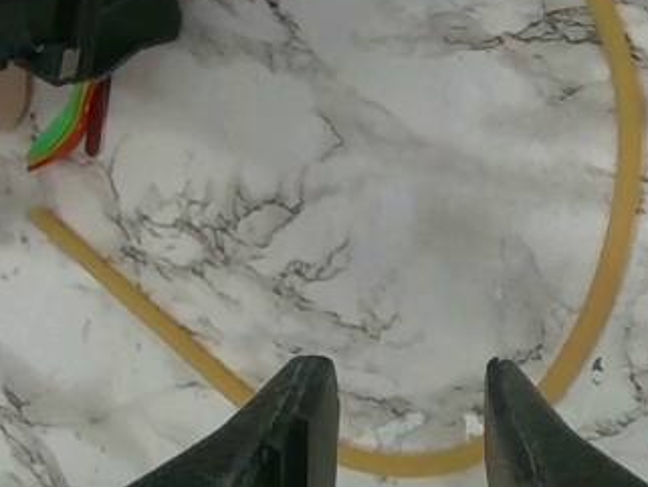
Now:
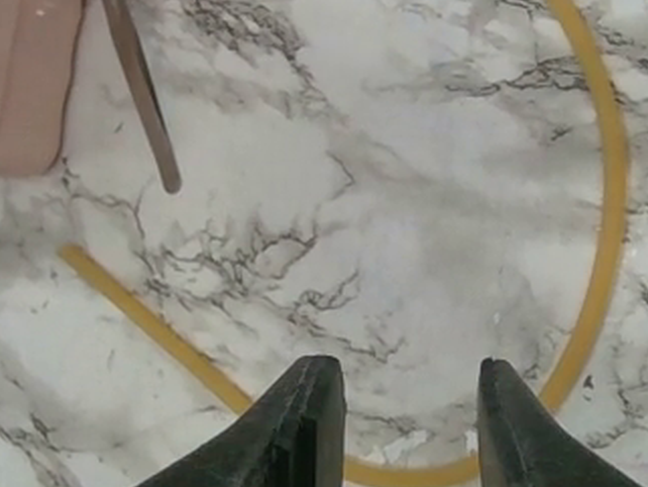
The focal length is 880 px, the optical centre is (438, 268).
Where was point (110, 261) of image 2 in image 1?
[82, 226]
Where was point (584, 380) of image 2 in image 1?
[593, 363]
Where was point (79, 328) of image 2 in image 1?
[52, 296]
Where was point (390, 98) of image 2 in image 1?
[383, 50]
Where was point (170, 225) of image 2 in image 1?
[146, 187]
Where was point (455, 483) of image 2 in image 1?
[453, 470]
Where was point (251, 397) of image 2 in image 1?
[235, 373]
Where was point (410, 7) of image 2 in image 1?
out of view
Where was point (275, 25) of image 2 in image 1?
out of view
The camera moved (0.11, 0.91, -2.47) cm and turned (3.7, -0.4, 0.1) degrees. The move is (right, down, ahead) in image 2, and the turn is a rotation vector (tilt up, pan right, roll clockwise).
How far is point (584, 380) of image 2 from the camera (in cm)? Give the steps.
In image 1: (593, 363)
Lens distortion: small
Corrected for the turn = (593, 363) rotated by (-3.7, 0.4, -0.1) degrees = (601, 421)
Shift in y = 421 - 380 = 41 px
Pixels from centre = 421 - 268 = 153 px
Depth = (focal length * move down - pixels from centre * move ahead) / shift = (880 * 0.91 - 153 * (-2.47)) / 41 = (800.8 - (-377.91)) / 41 = 1178.71 / 41 = 28.7 cm
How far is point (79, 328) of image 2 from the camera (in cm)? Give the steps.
In image 1: (52, 296)
Lens distortion: small
Corrected for the turn = (52, 296) rotated by (-3.7, 0.4, -0.1) degrees = (58, 354)
Shift in y = 354 - 328 = 26 px
Pixels from centre = 354 - 268 = 86 px
Depth = (focal length * move down - pixels from centre * move ahead) / shift = (880 * 0.91 - 86 * (-2.47)) / 26 = (800.8 - (-212.42)) / 26 = 1013.22 / 26 = 39.0 cm
